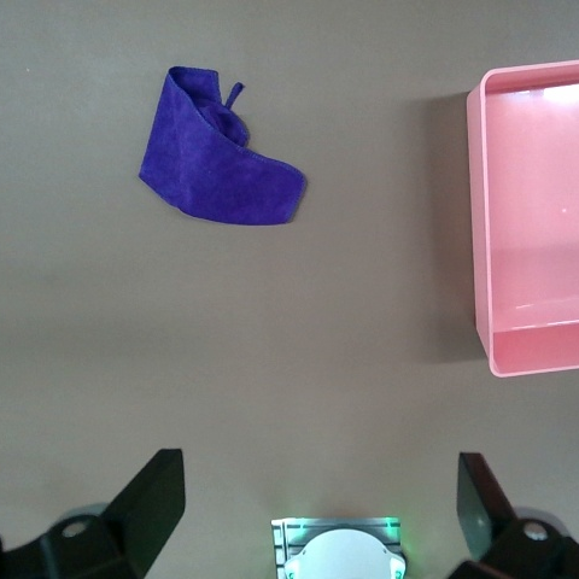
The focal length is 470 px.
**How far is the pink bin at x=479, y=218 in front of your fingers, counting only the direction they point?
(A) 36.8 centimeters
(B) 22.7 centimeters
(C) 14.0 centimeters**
(A)

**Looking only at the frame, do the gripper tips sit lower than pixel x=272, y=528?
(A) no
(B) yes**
(A)

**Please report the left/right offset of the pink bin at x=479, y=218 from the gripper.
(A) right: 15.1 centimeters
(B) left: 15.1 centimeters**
(A)

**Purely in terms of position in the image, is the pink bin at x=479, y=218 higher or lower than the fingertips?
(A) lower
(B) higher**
(B)

